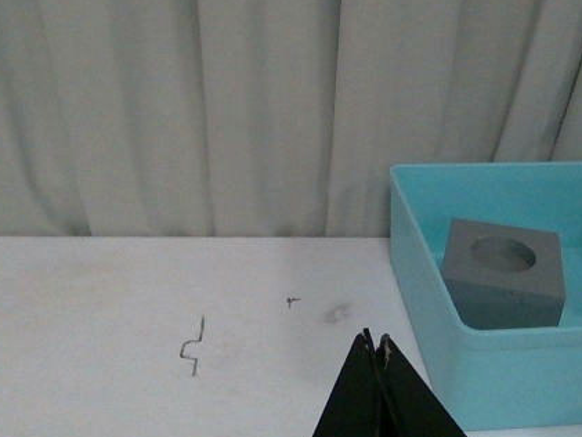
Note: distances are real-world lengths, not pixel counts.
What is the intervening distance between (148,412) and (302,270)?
210 mm

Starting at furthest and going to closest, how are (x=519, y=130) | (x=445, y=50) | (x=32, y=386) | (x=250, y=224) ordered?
(x=250, y=224), (x=519, y=130), (x=445, y=50), (x=32, y=386)

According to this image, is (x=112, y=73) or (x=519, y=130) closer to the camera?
(x=112, y=73)

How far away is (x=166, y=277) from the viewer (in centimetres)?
55.3

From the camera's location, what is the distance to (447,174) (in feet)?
1.744

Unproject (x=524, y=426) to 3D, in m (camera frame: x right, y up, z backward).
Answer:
(0.169, -0.150, -0.389)

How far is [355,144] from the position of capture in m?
0.535

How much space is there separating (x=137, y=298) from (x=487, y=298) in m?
0.316

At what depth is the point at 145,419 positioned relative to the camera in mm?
407

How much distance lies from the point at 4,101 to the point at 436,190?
0.416m

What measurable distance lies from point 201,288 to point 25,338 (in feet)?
0.516

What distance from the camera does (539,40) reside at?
0.476 m

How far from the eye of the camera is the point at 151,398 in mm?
425

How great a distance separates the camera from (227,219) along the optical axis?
1.963ft

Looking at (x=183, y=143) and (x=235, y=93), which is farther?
(x=183, y=143)

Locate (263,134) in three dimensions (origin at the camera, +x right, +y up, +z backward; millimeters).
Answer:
(-27, 81, -538)

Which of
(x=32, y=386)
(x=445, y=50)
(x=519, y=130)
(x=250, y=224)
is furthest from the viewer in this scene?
(x=250, y=224)

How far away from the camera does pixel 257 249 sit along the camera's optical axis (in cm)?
59.4

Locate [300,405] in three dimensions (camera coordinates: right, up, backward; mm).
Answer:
(7, -141, -414)

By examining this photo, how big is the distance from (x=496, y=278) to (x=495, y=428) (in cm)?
10.7

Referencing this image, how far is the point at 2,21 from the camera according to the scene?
486mm

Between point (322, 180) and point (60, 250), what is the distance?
29.0cm

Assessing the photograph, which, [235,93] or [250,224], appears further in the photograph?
[250,224]
